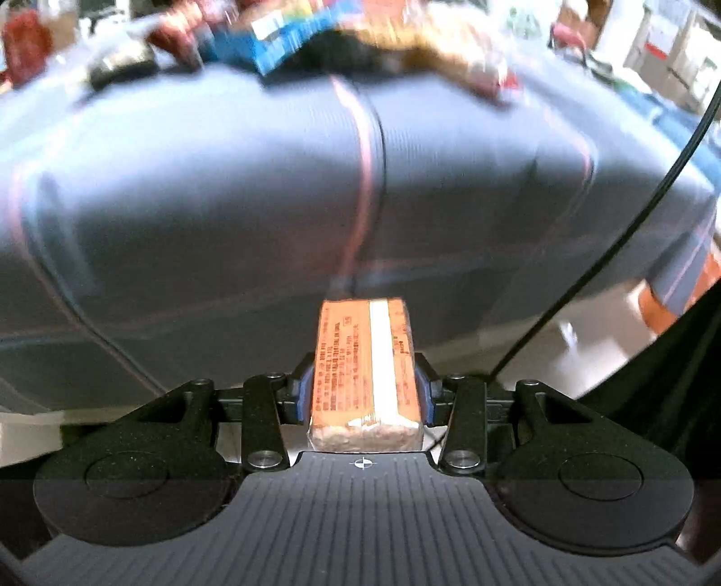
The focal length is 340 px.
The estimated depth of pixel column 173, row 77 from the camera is 153 mm.
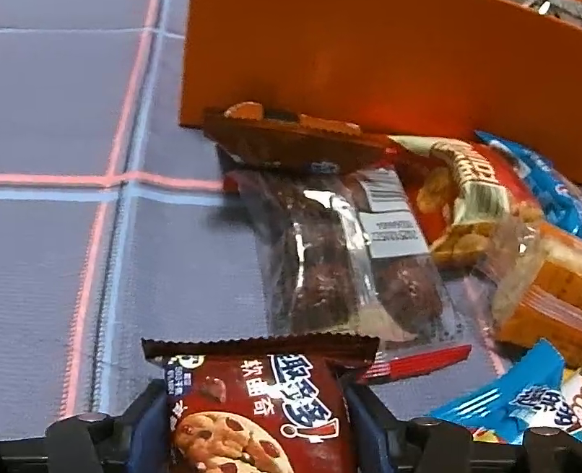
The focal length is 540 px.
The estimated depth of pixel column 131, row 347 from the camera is 178 mm.
